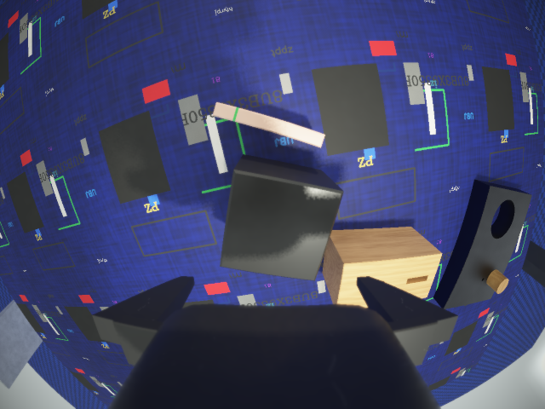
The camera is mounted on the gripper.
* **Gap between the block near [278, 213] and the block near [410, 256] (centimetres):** 2
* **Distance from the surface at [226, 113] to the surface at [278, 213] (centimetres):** 7
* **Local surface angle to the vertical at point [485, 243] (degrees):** 90
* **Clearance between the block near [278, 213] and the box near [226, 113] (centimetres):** 2
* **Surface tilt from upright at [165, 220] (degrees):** 90
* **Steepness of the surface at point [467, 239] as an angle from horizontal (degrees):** 90
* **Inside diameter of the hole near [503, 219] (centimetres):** 5
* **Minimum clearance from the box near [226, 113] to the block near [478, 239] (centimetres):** 19
